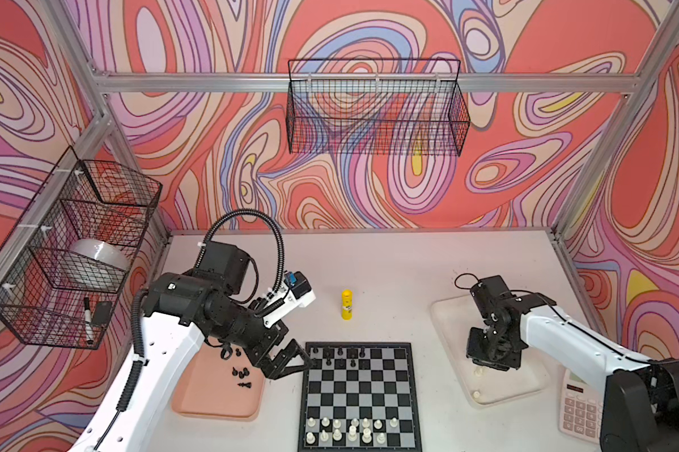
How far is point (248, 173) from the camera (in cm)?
112.4
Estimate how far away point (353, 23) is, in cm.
86.0
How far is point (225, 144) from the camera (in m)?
1.060
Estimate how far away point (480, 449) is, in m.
0.846
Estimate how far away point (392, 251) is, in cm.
124.1
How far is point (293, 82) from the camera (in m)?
0.902
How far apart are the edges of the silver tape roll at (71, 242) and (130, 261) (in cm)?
11.5
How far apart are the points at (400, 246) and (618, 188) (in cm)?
57.6
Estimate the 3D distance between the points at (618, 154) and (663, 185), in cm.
19.2
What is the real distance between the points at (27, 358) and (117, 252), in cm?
24.4
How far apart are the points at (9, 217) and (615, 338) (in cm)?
131.1
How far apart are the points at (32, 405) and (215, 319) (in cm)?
49.3
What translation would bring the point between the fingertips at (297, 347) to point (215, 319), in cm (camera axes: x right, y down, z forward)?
-8.1, -7.1, -19.3
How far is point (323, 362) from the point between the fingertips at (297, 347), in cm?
24.4
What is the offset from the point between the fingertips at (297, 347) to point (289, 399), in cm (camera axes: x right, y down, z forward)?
-4.1, 15.2, 20.3
